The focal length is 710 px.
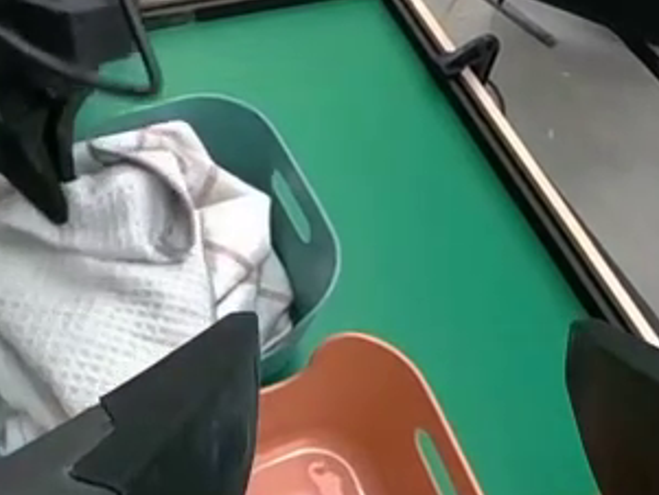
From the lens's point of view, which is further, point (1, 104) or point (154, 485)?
point (1, 104)

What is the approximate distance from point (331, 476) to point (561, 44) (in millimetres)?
2004

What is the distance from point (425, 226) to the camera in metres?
0.613

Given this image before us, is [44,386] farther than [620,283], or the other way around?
[620,283]

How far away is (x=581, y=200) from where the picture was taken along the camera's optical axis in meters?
1.824

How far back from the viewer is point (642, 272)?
171.2 centimetres

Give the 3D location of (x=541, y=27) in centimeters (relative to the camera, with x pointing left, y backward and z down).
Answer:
(-67.8, -221.5, -70.2)

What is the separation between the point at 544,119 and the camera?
1981 millimetres

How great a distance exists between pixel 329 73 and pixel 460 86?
0.131 meters

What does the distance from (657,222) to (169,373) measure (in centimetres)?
193.6

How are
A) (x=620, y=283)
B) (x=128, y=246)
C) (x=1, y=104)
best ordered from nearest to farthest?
(x=1, y=104) → (x=128, y=246) → (x=620, y=283)

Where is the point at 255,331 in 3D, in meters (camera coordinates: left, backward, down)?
(0.011, -0.103, 0.012)

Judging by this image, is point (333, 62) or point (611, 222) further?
point (611, 222)

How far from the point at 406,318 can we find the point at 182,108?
232 millimetres

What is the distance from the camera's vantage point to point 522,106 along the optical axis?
2000 mm

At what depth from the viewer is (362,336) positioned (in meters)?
0.416

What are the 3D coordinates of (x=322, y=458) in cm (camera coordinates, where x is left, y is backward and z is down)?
(0.4, -49.2, 14.5)

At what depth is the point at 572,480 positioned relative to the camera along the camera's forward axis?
0.504 m

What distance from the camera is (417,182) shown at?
63.8 centimetres

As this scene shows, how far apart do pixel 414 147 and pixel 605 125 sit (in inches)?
60.24

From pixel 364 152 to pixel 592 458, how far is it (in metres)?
0.567

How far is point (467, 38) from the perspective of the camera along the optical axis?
83.89 inches

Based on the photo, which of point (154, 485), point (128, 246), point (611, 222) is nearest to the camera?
point (154, 485)
